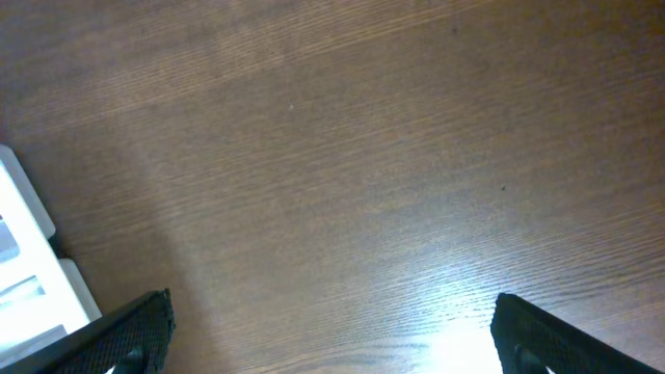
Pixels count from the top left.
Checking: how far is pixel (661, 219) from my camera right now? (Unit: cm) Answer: Estimated at 28.7 centimetres.
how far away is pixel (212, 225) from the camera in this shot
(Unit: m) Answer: It's 0.290 metres away.
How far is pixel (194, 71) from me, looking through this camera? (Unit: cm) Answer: I'd say 27.8 centimetres.
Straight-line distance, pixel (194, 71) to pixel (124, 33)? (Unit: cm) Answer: Straight line: 6.5 centimetres.
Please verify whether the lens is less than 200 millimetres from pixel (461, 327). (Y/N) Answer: N
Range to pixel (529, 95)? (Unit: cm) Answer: Pixel (529, 95) sits about 27.8 centimetres away.
